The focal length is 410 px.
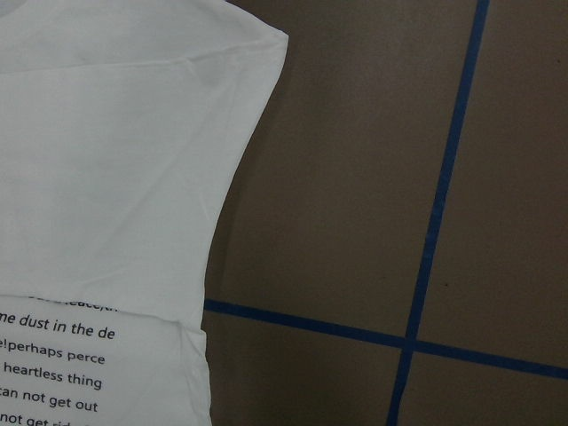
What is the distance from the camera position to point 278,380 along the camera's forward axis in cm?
35.1

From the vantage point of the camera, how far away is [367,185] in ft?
1.146

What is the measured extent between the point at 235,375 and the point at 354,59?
0.942 feet

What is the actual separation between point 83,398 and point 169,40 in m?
0.309

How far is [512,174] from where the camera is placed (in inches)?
13.82

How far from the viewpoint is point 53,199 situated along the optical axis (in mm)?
345

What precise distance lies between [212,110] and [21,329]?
0.245 metres

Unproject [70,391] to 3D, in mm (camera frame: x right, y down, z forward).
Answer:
(-180, 151, 343)

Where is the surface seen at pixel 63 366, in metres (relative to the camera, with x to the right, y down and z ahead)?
(-0.186, 0.130, 0.344)

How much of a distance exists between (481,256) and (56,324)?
1.200 feet

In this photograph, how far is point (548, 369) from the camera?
356 mm

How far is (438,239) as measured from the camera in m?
0.352

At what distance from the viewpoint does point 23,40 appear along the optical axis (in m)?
0.342

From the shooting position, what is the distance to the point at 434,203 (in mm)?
351

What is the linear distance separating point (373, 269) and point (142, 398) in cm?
22.5

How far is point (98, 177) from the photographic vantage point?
1.132 ft

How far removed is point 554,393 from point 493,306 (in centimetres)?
9.5

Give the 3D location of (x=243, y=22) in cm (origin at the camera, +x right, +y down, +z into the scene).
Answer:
(-3.5, -15.9, 34.5)
